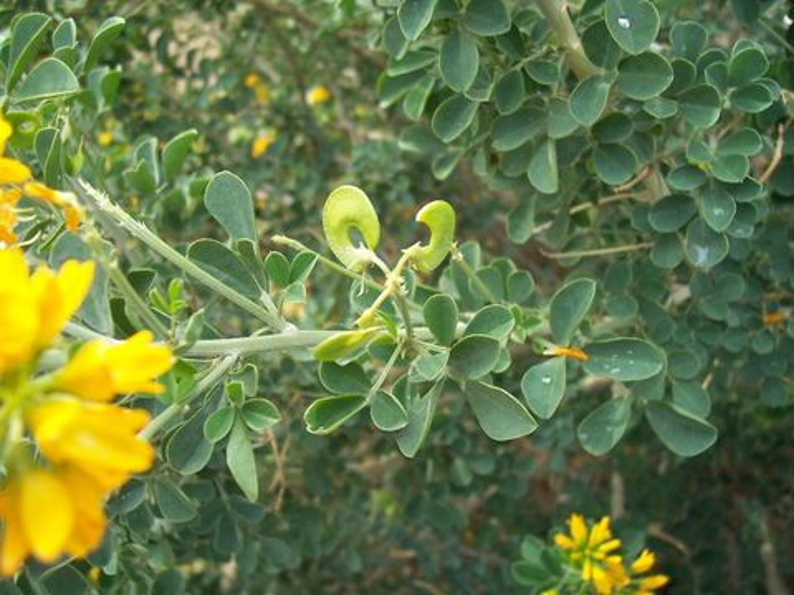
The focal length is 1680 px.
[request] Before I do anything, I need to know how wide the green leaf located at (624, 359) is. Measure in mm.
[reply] 8 mm
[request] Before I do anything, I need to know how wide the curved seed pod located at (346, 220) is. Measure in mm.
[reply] 9 mm
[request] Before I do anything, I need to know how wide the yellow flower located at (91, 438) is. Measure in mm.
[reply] 9 mm
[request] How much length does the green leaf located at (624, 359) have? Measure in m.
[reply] 0.014 m
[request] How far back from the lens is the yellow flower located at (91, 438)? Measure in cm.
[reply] 20.1 cm
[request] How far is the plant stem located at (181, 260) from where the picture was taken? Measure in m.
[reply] 0.257 m
